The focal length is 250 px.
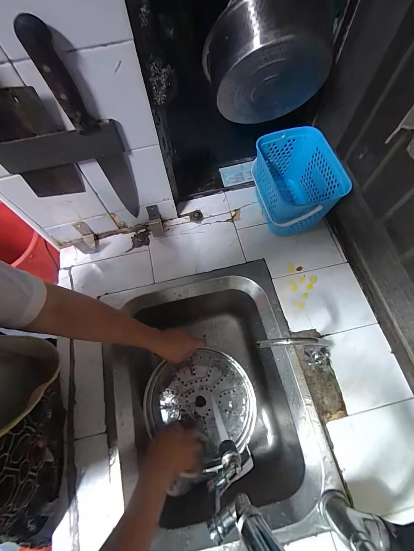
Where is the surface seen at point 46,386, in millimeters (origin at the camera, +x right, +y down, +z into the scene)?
(-174, 120, 272)

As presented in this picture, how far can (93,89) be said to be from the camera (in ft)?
1.171

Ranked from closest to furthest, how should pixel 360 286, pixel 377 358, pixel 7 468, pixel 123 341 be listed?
pixel 7 468, pixel 123 341, pixel 377 358, pixel 360 286

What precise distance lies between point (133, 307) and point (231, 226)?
0.314 meters

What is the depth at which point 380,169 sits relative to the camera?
56.9 centimetres

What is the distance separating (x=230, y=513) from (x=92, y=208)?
1.852ft

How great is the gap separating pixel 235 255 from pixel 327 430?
0.398 meters

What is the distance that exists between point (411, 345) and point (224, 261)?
396mm

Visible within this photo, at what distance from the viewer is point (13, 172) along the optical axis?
426 mm

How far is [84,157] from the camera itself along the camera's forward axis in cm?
43.4

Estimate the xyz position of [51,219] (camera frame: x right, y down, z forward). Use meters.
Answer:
(-0.343, -0.124, 0.553)

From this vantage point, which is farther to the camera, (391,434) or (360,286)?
(360,286)

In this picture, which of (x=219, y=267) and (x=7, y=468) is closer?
(x=7, y=468)

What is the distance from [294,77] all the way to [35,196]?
0.511 meters

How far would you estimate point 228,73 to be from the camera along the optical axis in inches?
15.21

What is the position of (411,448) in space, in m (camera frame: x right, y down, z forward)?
(0.374, 0.315, 0.457)

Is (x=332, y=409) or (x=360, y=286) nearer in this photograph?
(x=332, y=409)

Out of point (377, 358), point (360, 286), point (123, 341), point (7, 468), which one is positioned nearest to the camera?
point (7, 468)

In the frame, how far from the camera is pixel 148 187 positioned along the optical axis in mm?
542

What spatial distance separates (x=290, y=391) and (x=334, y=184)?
0.443 metres

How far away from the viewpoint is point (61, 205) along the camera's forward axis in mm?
528

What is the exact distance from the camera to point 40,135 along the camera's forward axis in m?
0.379

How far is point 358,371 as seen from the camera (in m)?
0.505
